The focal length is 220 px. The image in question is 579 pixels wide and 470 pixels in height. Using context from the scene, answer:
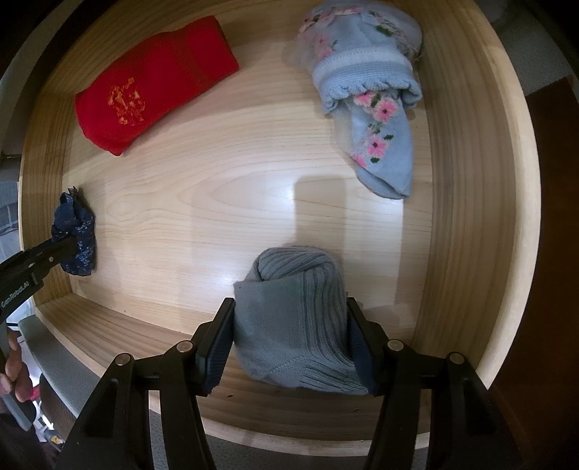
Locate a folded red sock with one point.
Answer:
[156, 83]

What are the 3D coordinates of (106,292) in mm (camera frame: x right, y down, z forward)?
(-488, 127, 441)

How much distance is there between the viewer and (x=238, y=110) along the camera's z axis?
30.5cm

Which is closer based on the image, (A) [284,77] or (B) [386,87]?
(B) [386,87]

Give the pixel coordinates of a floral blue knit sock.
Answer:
(368, 105)

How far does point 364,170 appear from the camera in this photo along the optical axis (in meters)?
0.28

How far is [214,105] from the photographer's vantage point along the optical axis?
0.31 metres

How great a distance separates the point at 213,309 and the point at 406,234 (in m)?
0.35

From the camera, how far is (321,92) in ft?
0.80

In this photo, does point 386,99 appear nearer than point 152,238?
Yes

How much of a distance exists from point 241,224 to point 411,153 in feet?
0.89

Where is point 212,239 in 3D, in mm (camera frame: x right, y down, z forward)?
(-125, -10, 355)

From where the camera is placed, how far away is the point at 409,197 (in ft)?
0.94

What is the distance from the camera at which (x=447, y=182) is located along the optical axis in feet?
0.75

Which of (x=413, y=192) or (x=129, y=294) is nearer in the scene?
(x=413, y=192)

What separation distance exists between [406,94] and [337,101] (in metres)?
0.09

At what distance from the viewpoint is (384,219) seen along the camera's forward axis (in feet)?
0.99

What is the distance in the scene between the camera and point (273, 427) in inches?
7.82

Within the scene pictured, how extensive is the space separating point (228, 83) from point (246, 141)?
0.403 feet
